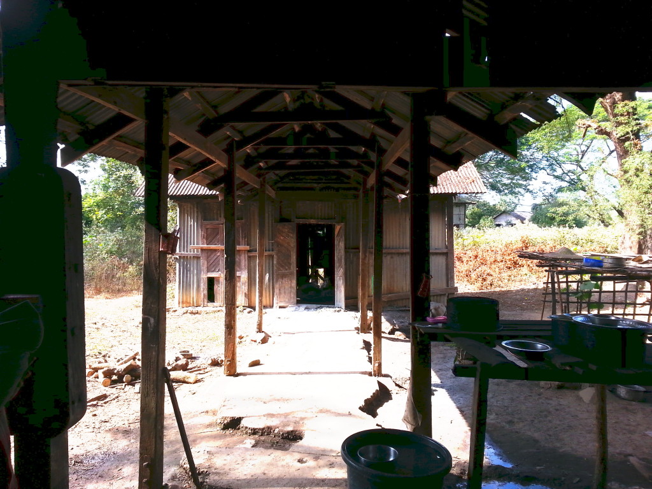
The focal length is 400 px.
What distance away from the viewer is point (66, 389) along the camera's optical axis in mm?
1938

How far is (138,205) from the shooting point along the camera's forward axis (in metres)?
23.1

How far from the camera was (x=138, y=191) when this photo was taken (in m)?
12.6

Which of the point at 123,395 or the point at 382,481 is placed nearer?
the point at 382,481

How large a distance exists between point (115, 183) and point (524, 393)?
22394 millimetres

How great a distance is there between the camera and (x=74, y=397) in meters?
1.98

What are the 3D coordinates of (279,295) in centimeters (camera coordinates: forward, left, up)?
(1173, 136, -149)

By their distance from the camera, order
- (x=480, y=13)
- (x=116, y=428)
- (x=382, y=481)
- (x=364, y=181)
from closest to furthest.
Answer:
(x=382, y=481) → (x=480, y=13) → (x=116, y=428) → (x=364, y=181)

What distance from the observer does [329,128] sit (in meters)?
6.78

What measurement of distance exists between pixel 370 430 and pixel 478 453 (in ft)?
2.18

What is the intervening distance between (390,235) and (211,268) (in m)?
5.62

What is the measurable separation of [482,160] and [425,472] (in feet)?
115

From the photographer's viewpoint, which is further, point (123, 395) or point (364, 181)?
point (364, 181)

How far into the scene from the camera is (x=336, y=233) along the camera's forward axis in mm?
11812

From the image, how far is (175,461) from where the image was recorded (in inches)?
151

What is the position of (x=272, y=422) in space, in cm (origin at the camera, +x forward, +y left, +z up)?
(444, 60, -198)

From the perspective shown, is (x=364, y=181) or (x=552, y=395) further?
(x=364, y=181)

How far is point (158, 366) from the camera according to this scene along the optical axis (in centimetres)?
324

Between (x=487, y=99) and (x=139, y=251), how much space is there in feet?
64.7

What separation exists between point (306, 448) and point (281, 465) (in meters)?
0.36

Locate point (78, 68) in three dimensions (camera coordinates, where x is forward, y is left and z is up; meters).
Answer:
(2.71, 1.68, 1.19)

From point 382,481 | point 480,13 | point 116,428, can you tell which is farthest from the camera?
point 116,428

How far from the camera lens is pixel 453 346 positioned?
30.5ft
